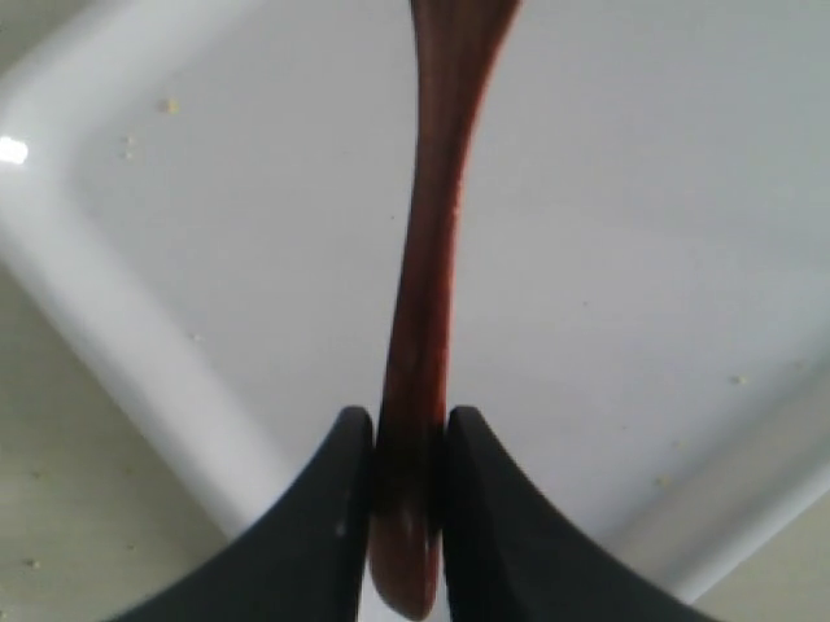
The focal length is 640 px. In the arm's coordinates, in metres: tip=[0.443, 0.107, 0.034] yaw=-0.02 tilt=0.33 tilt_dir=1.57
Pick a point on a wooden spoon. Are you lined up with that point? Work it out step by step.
Wooden spoon: at (424, 259)
Spot straight below the gripper: (409, 453)
Error right in the picture: about 0.002 m
Error up in the picture: about 0.036 m
Picture right, in the arm's axes = (cos(yaw), sin(yaw)) = (cos(-0.02), sin(-0.02)) = (1.000, -0.020)
Picture up, in the arm's axes = (-sin(yaw), cos(yaw)) = (0.020, 1.000)
Move = error right * picture right + error up * picture up = 0.002 * (1.000, -0.020) + 0.036 * (0.020, 1.000) = (0.003, 0.036) m
New position = tip + move = (0.443, 0.107) + (0.003, 0.036) = (0.446, 0.143) m
Length of the move = sqrt(0.003^2 + 0.036^2) = 0.036 m
Lined up (within 0.02 m)? 0.036 >= 0.02, so no
